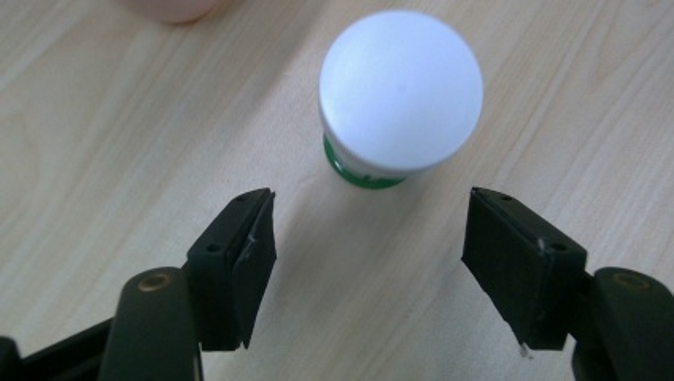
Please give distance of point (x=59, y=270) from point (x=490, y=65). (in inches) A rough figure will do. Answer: 7 inches.
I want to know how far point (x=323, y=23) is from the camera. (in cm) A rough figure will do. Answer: 14 centimeters.
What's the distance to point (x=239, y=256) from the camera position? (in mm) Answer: 74 millimeters.
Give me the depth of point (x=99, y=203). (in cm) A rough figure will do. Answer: 13 centimeters.
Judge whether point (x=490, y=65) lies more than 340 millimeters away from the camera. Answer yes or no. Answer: No.
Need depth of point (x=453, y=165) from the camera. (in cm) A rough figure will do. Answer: 14 centimeters.
